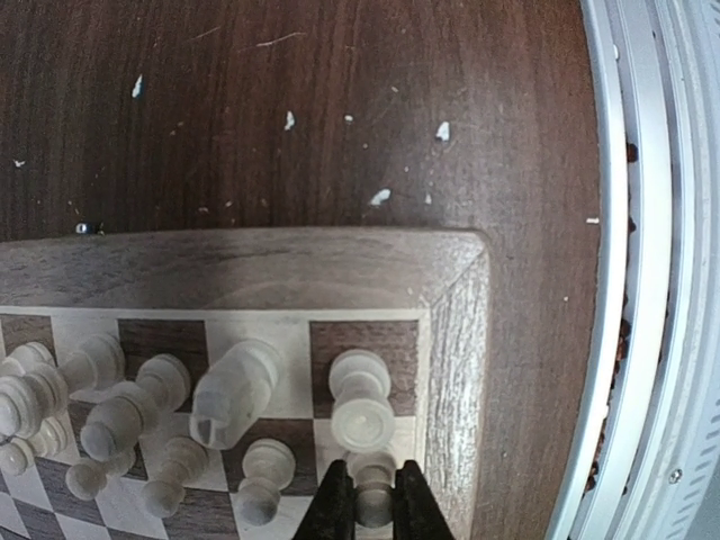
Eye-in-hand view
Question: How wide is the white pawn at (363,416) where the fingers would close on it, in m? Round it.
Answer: 0.01 m

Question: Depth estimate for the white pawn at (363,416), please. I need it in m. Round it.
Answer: 0.08 m

